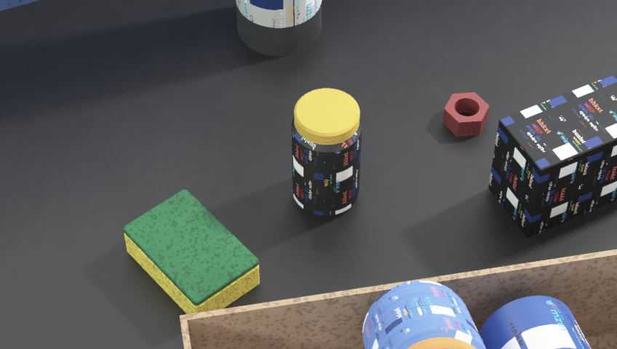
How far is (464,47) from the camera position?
1.373 meters

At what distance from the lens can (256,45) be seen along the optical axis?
1.363 m

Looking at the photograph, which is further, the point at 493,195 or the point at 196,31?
the point at 196,31

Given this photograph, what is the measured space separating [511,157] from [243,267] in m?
0.258

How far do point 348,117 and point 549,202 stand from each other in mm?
198

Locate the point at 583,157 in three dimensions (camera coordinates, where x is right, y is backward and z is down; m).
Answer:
(0.239, -1.156, -0.015)

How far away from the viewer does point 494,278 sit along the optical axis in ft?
3.428

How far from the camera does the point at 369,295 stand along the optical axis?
1.031m

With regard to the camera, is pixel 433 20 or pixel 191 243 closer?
pixel 191 243

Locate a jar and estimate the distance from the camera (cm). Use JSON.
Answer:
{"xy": [326, 151], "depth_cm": 115.5}

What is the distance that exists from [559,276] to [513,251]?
0.472ft

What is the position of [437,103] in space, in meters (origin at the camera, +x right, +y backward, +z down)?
(0.129, -1.322, -0.071)

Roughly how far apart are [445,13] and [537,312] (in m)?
0.478

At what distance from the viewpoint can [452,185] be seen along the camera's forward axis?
125.3 cm

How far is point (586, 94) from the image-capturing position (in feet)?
3.926

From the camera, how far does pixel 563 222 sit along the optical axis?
4.015 ft

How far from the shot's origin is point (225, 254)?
45.55 inches

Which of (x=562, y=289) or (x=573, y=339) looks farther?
(x=562, y=289)

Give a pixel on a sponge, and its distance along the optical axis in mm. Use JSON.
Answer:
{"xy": [191, 254], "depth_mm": 1156}
